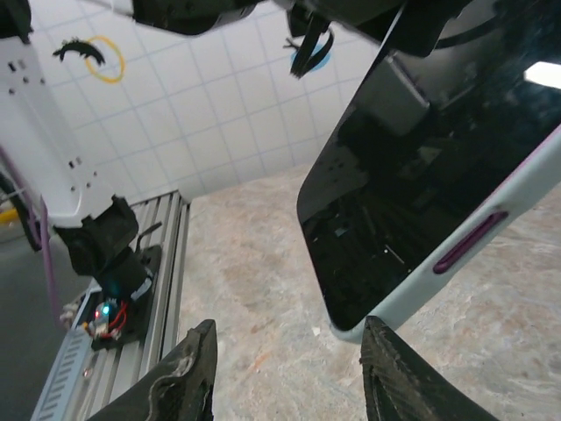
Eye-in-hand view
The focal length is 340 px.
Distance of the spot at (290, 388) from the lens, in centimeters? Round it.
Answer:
32 cm
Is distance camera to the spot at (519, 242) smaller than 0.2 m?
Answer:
no
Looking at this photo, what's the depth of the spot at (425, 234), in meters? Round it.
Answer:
0.08 m
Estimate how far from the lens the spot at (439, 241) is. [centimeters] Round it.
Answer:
8 cm
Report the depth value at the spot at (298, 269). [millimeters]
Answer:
460 mm
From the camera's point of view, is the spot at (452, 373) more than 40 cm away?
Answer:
no
